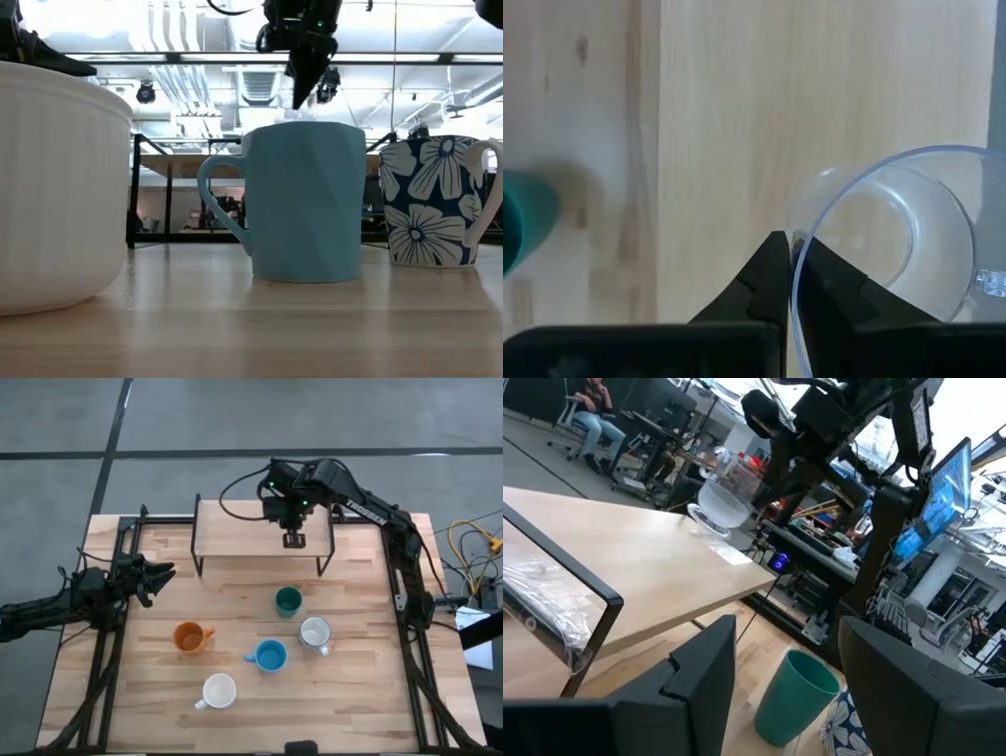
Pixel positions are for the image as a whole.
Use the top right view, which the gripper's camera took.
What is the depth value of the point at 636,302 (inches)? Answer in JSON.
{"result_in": 13.4}
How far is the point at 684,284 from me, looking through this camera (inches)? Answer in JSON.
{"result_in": 7.8}
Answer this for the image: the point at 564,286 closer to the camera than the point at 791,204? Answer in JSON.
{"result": false}
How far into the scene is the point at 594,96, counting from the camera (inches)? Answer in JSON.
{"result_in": 12.4}
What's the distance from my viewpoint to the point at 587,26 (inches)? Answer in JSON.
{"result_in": 12.2}
